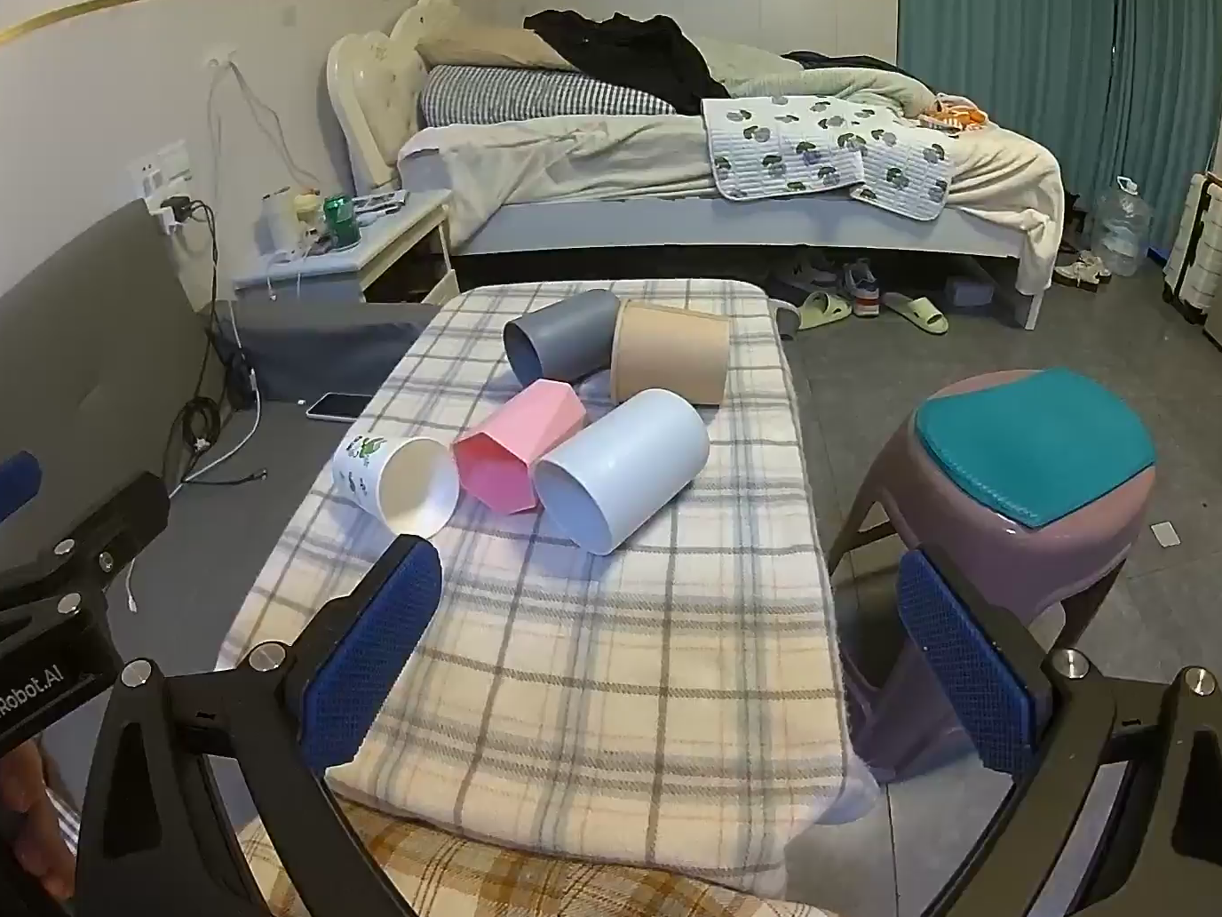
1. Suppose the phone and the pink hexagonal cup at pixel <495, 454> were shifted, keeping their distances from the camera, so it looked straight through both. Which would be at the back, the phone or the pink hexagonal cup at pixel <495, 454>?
the phone
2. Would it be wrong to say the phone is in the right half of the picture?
yes
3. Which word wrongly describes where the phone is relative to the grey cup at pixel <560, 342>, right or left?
right
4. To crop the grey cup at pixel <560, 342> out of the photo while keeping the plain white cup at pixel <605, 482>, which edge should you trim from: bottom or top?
top
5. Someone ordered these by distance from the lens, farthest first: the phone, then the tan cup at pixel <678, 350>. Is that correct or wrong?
correct
